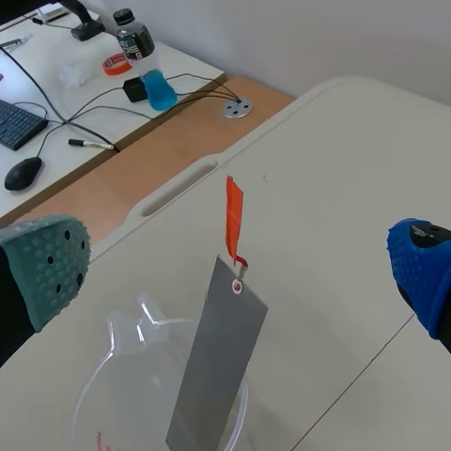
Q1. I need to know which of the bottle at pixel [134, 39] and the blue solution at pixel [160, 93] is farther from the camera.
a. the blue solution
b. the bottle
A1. a

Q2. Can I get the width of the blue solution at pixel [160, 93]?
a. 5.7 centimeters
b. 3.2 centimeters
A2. a

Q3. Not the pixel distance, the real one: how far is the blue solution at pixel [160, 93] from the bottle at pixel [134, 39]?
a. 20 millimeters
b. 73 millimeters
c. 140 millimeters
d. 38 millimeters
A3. c

